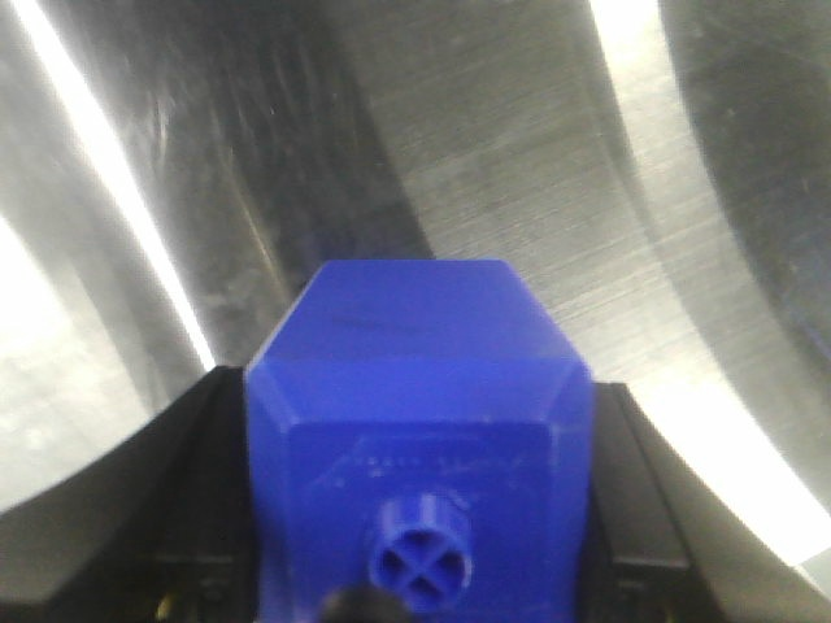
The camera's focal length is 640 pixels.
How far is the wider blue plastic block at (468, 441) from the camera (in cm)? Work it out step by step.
Actual span ≈ 4.2 cm
Edge pixels: (249, 441), (588, 441)
Span in pixels = 588 - 249 = 339 px
Depth = focal length × actual span / span in pixels = 640 × 4.2 / 339 = 7.9 cm
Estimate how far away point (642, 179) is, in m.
0.224
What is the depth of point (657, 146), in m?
0.224
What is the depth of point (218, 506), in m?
0.079
